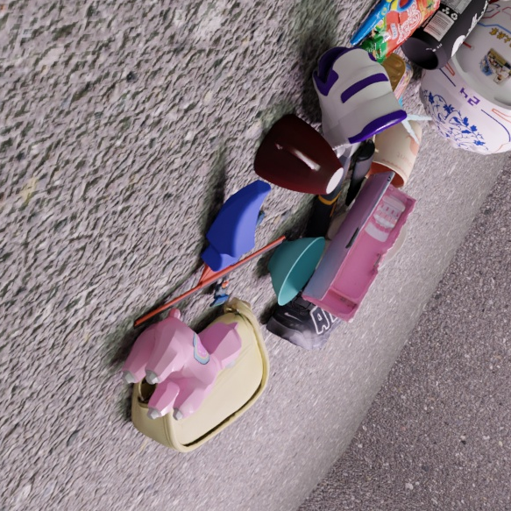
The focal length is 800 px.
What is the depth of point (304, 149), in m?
0.914
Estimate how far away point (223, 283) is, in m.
1.044
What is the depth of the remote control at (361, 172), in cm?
124.0
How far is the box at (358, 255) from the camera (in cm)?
125.0
